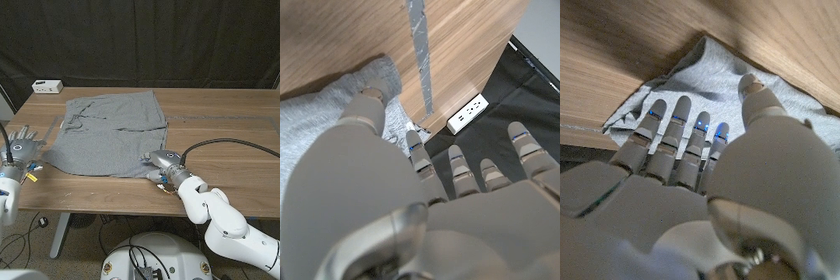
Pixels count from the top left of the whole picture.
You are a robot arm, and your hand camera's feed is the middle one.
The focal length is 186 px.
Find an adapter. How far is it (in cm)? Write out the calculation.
Location: (470, 115)
Opposite edges: (449, 129), (484, 98)
Size in pixels = √((484 − 449)² + (129 − 98)²) = 47 px
Real size ≈ 15.1 cm
Depth = focal length × real size ÷ size in pixels = 186 × 15.1 ÷ 47 = 59.8 cm
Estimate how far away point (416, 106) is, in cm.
34.5
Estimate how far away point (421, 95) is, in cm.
32.6
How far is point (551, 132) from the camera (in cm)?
62.6
